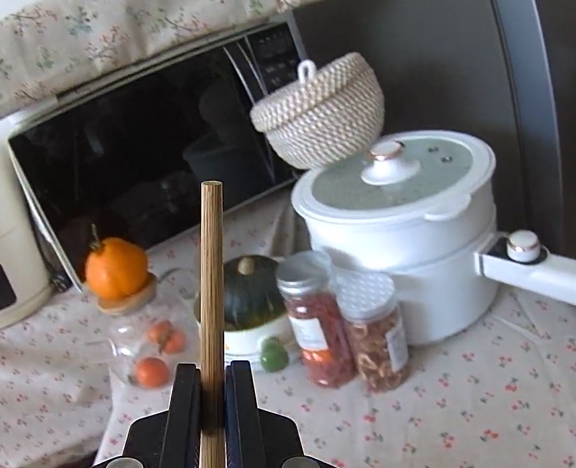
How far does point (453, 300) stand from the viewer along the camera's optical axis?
1.597 ft

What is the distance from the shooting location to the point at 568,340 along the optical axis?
0.453m

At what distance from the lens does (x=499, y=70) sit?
60.6 centimetres

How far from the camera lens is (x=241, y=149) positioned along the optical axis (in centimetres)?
72.1

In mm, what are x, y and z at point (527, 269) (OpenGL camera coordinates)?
(242, -33, -425)

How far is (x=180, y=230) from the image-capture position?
70.7 centimetres

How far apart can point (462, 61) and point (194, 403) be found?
0.702 metres

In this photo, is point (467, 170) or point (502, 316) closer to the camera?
point (467, 170)

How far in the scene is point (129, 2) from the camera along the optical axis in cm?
55.0

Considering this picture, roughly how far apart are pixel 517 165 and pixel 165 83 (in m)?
0.542

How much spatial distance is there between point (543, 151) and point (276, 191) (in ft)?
1.478

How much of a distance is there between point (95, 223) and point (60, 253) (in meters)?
0.070

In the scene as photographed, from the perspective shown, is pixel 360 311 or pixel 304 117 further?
pixel 304 117

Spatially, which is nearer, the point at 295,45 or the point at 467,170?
the point at 467,170

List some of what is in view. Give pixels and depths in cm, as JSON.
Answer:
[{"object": "light wooden chopstick", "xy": [211, 279], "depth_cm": 12.4}]

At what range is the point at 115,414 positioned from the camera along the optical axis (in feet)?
1.817

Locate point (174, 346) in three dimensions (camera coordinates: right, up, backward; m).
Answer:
(-0.157, -0.159, -0.632)

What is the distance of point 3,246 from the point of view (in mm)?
638
